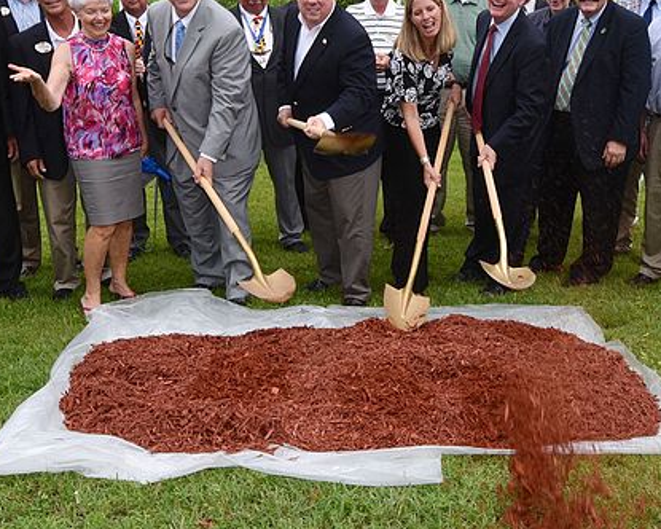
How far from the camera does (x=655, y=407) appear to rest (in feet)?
13.3

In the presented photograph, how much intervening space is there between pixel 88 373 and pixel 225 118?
1.70m

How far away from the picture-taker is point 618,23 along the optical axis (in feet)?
18.1

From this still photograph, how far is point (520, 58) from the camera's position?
5495 millimetres

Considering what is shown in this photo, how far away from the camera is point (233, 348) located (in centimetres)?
458

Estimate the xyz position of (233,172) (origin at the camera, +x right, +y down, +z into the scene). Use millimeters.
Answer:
(-592, -558, 5336)

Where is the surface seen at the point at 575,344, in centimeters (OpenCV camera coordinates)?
(123, 40, 461)

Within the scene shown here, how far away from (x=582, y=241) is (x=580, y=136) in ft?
4.37

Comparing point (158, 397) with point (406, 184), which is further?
point (406, 184)

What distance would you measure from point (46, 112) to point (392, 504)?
3295 mm

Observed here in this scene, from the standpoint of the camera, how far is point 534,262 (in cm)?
647

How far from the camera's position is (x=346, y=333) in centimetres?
471

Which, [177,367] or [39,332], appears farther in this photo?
[39,332]

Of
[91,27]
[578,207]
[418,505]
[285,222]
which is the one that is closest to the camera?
[418,505]

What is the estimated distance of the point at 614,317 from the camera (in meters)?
5.48

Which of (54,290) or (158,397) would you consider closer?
(158,397)

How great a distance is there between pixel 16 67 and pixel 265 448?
8.63 ft

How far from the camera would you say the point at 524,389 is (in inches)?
153

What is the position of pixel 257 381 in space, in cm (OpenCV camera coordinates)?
(-34, 54, 414)

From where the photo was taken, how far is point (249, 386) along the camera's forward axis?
13.5 feet

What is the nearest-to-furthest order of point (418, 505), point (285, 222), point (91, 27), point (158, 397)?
point (418, 505) → point (158, 397) → point (91, 27) → point (285, 222)

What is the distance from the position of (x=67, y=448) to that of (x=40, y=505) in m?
0.33

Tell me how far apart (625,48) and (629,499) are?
10.4 feet
